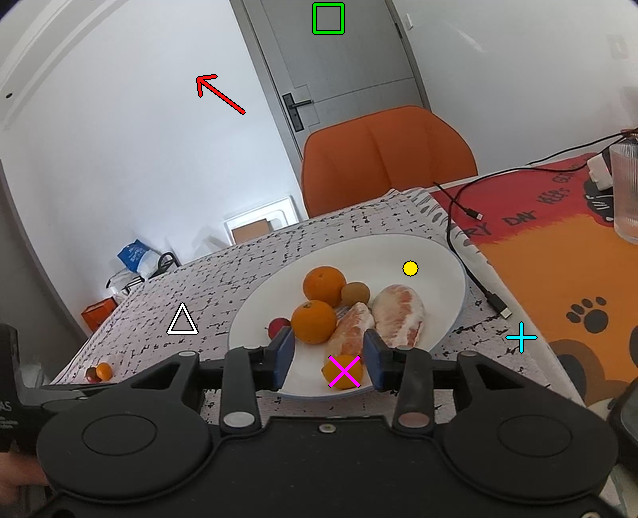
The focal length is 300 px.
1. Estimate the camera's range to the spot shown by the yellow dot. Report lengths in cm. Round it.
28 cm
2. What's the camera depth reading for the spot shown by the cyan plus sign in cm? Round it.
18 cm
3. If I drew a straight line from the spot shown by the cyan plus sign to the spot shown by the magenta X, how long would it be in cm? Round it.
13 cm
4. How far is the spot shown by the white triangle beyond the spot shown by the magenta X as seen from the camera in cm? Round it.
19 cm
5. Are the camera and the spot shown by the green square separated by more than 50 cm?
yes
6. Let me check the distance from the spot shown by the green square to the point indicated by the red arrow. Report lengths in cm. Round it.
84 cm
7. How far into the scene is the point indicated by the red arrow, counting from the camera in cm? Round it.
141 cm
